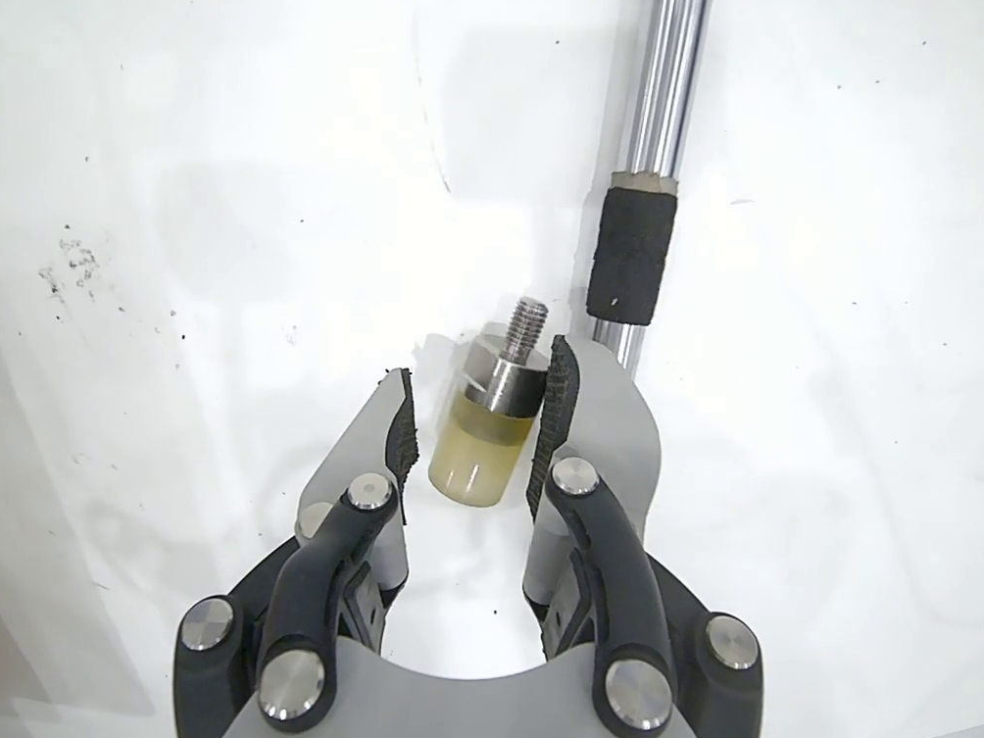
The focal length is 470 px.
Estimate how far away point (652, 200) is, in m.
0.112
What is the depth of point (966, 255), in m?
0.123
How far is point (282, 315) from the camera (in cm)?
14.8
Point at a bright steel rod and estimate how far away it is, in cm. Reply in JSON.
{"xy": [677, 9], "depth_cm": 10.5}
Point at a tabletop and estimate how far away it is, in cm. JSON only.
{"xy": [174, 108], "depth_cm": 13.1}
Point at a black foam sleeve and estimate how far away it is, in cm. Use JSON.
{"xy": [632, 244], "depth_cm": 11.6}
